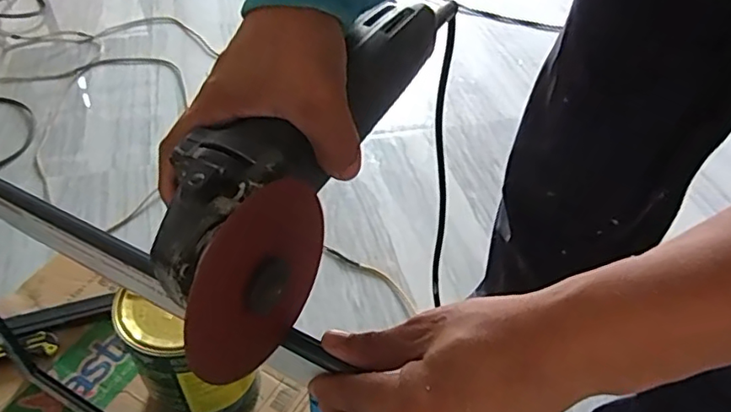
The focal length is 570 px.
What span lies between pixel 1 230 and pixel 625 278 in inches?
45.45

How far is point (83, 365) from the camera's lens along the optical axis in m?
0.843

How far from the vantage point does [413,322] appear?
0.925 feet

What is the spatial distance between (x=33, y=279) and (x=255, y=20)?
2.889 ft

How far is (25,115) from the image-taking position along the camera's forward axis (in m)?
1.343

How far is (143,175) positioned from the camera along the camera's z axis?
119.3cm

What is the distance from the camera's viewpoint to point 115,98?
1.435 metres

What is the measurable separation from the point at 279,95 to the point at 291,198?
0.218 feet

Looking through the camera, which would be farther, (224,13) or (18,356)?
(224,13)

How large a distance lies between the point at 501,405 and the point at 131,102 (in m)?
1.373

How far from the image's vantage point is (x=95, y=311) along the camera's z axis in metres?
0.910

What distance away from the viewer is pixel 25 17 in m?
1.784

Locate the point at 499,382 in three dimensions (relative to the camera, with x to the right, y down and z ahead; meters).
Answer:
(0.057, 0.077, 0.245)

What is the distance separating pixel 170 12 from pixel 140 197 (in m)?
0.884

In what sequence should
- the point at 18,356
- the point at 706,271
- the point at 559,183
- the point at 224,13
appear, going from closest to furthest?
the point at 706,271 < the point at 559,183 < the point at 18,356 < the point at 224,13

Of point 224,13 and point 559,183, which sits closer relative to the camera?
point 559,183

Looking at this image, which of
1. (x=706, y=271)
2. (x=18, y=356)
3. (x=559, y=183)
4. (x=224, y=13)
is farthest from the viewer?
(x=224, y=13)

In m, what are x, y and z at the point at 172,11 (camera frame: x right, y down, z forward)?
(-0.603, -0.590, 1.792)

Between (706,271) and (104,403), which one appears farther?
(104,403)

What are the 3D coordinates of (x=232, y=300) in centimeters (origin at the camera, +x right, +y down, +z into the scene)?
(-6.0, 4.3, 24.7)

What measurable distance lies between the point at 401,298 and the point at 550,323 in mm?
725

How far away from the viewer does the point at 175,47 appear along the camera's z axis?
5.297 ft

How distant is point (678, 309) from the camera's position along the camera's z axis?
23.1cm
